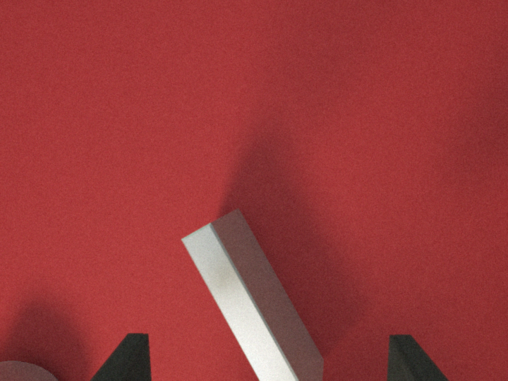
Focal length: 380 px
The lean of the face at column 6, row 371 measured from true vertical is 0 deg.
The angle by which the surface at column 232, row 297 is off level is 0 deg.
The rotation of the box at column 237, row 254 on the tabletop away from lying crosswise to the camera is 60 deg.
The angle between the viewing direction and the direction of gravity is 14 deg.
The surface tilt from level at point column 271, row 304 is 90 deg.
